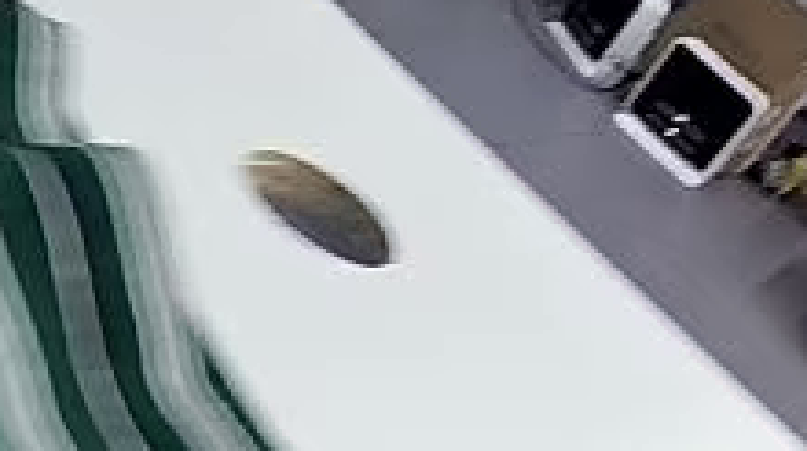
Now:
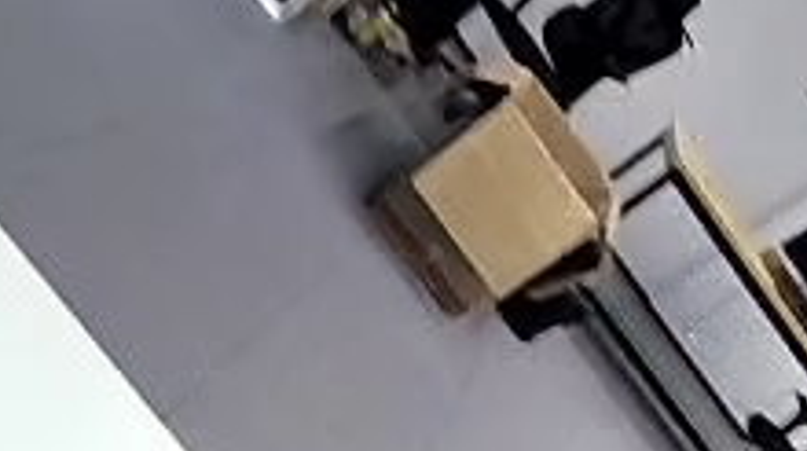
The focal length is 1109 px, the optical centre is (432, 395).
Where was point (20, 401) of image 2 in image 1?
out of view
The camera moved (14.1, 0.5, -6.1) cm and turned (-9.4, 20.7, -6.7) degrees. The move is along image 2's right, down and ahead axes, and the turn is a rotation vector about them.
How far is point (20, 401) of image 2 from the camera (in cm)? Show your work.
Same point in image 1: out of view, so can't triangulate
Estimated depth ≈ 42.2 cm
